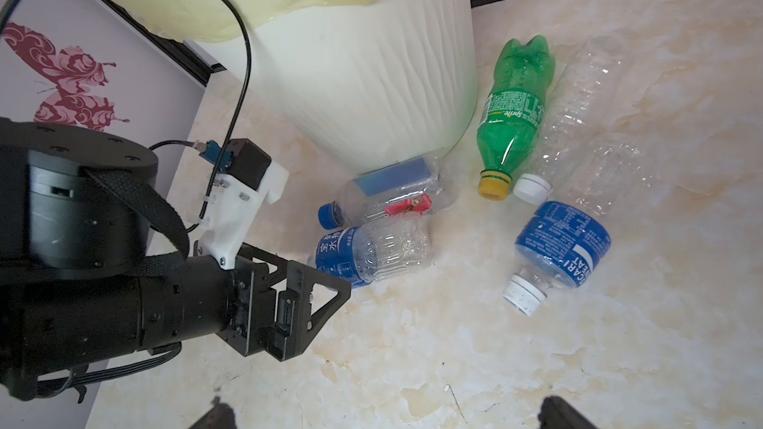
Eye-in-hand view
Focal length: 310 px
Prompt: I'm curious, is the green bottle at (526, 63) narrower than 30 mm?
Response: no

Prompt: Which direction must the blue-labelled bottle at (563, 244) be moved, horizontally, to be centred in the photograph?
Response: left

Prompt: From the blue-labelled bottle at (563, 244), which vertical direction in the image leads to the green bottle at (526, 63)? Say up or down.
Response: up

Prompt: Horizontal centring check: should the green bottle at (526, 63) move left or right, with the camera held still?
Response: left

